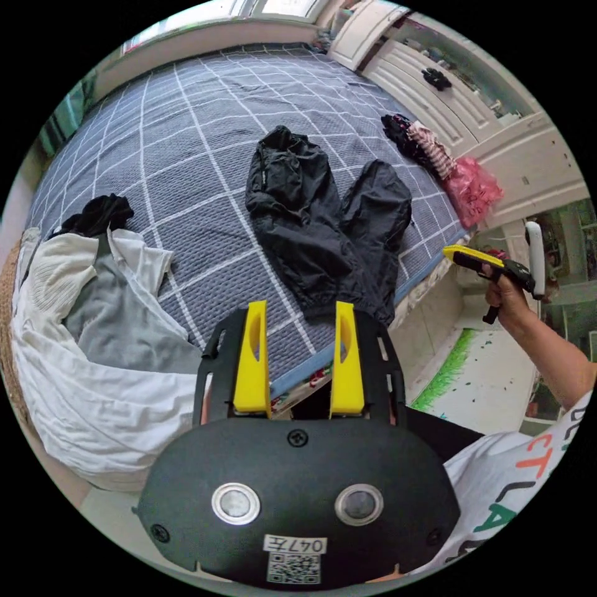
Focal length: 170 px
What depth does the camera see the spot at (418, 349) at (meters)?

1.179 meters or so.

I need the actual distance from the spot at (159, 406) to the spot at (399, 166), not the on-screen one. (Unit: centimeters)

I'd say 102.5 centimeters.

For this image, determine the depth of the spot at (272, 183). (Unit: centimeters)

I'd say 32.9 centimeters.

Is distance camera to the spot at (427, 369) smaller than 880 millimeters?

no

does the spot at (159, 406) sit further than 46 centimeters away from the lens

no

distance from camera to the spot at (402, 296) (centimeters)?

Looks like 46.4 centimeters.

